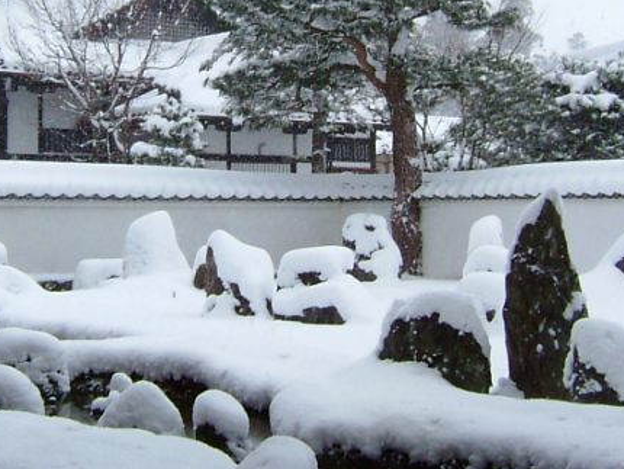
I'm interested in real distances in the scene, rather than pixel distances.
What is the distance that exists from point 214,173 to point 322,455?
11.7m

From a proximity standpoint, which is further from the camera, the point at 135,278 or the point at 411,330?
the point at 135,278

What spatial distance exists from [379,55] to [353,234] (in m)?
2.74

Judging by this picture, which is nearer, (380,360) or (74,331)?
(380,360)

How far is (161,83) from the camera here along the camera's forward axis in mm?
19630

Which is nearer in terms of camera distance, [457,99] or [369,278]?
[369,278]

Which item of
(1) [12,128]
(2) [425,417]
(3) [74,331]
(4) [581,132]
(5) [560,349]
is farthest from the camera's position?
(1) [12,128]

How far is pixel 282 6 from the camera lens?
15.1 m

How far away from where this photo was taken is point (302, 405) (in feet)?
20.0

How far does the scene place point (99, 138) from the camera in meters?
18.9

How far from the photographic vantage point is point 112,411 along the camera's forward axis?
6.00 metres

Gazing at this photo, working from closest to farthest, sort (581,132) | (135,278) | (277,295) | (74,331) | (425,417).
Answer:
(425,417) < (74,331) < (277,295) < (135,278) < (581,132)

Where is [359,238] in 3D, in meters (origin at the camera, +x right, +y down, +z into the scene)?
(0.69, 0.06, 15.36)

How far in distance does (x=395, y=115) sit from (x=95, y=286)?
18.5 ft

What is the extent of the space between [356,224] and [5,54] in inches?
315

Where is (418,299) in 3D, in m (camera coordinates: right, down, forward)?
(0.71, 0.43, 7.05)

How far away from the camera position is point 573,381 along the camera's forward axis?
6446mm

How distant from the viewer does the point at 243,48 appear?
1612 centimetres

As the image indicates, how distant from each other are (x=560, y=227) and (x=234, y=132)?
14796 mm

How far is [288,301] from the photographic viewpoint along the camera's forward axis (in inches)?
418

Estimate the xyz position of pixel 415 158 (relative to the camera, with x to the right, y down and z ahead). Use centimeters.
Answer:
(171, -125, 1734)

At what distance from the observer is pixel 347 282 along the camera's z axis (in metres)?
10.8

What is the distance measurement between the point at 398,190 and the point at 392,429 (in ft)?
38.4
